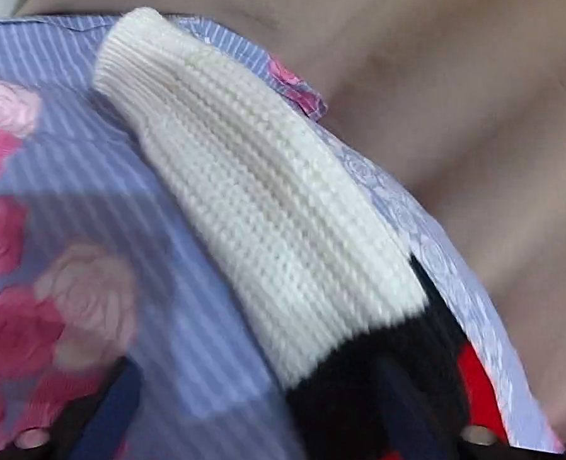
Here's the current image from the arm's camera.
Looking through the camera, point x=466, y=88 is about 0.225 m away.
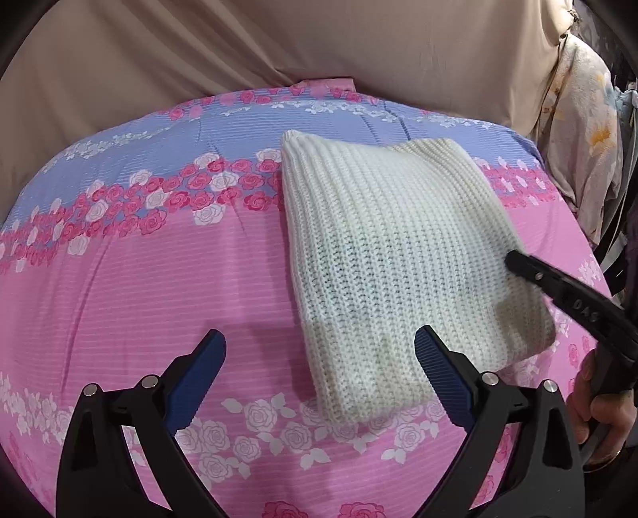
Looking through the camera, point x=436, y=224 is about 0.173 m away.
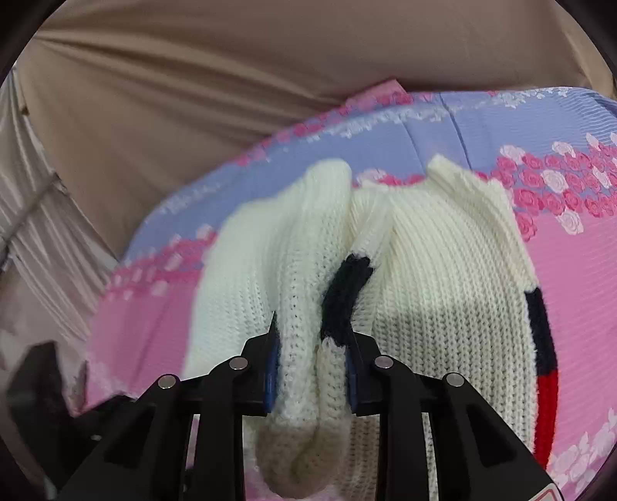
Looking through the camera, point x=450, y=343 is about 0.110 m away.
